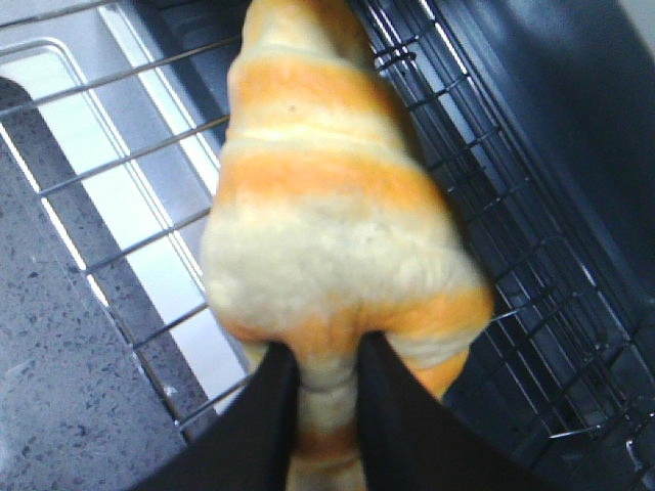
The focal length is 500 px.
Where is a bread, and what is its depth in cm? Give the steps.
Position in the image: (333, 244)
Opposite edges: (206, 289), (436, 188)
Size in pixels = sqrt((436 - 206)^2 + (289 - 188)^2) = 251 px
Physical size: about 6.1 cm
Distance = focal length * physical size / size in pixels = 500 * 6.1 / 251 = 12.2 cm
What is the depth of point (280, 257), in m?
0.113
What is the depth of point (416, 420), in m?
0.077
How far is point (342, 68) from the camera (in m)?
0.135
